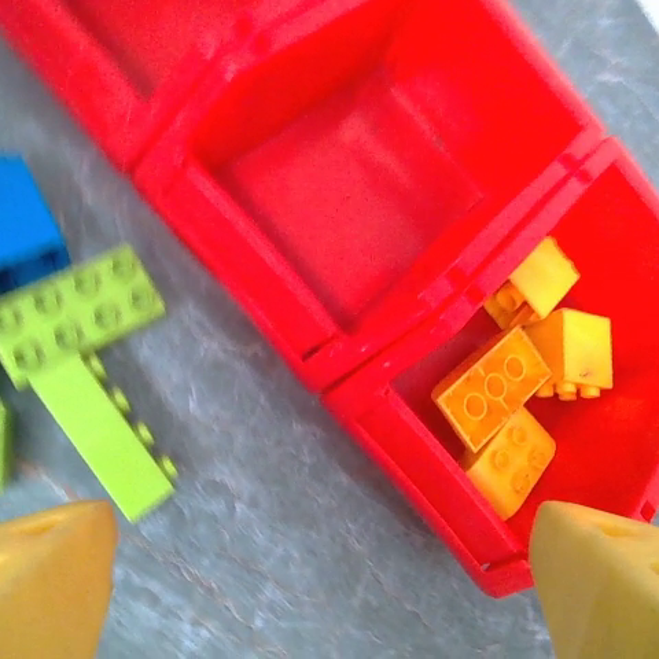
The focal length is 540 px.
Which direction, left or right, should a viewer glance to move from the lime green brick at (100, 301) over to the orange-yellow lego at (573, 339) in this picture? Answer in JSON. -> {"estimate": "right"}
Where, right or left, would the lime green brick at (100, 301) be in a left-right mirrored copy of the picture? Answer in JSON. -> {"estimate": "right"}
